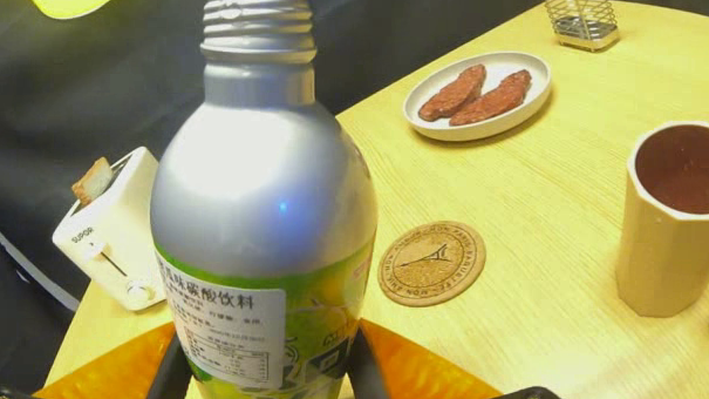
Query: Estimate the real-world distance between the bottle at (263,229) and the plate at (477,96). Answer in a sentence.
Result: A string stretched from the bottle at (263,229) to the plate at (477,96) would measure 19.8 inches.
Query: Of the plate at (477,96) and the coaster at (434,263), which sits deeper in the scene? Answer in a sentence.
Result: In this photo, of the plate at (477,96) and the coaster at (434,263), the more distant one is the plate.
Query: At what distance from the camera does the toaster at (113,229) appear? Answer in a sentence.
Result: From the look of it, the toaster at (113,229) is 13.9 inches from the camera.
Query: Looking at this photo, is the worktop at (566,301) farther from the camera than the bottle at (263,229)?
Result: yes
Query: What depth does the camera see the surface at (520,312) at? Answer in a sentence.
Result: The camera is separated from the surface at (520,312) by 10.2 inches.
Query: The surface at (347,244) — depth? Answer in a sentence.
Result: The z-distance from the camera to the surface at (347,244) is 3.6 inches.
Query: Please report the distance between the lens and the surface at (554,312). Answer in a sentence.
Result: In camera coordinates, the surface at (554,312) has a depth of 9.7 inches.
